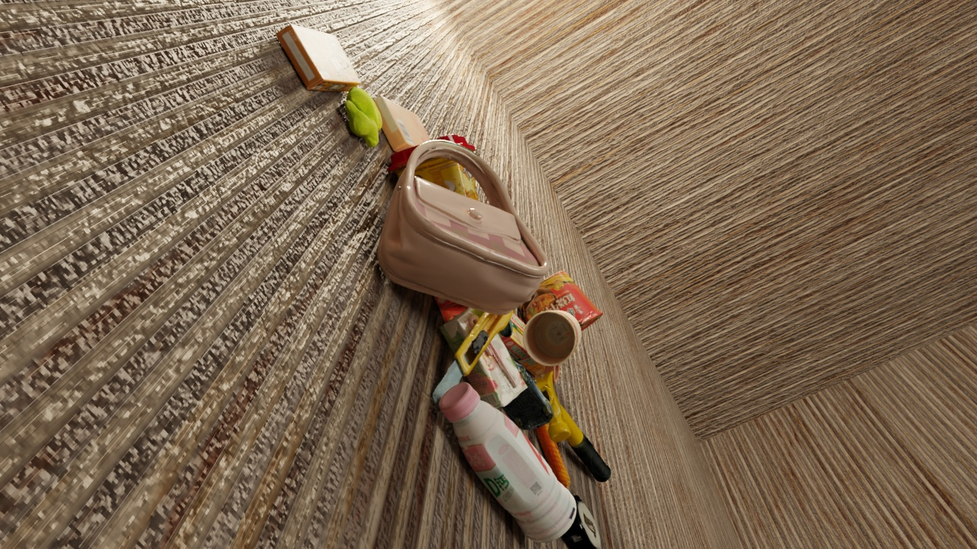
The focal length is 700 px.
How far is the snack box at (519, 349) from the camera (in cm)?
112.5
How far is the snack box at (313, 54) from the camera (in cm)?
90.1
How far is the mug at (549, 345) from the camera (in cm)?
111.1
